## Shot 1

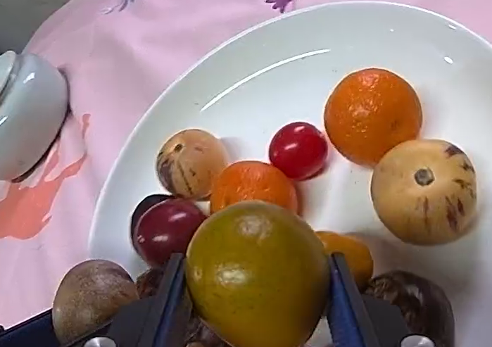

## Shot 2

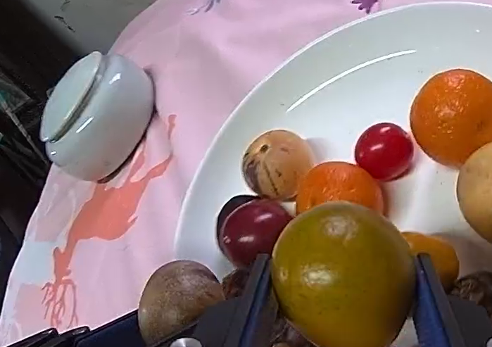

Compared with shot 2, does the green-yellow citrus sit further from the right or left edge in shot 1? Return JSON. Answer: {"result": "right"}
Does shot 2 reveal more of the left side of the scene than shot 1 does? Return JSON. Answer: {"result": "yes"}
